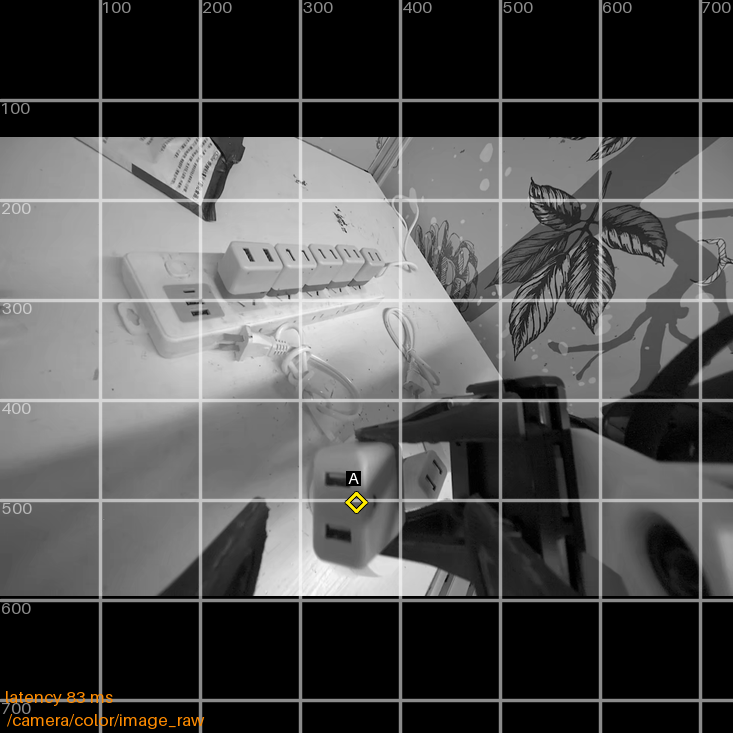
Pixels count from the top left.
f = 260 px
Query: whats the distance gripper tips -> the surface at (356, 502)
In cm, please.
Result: 0.8
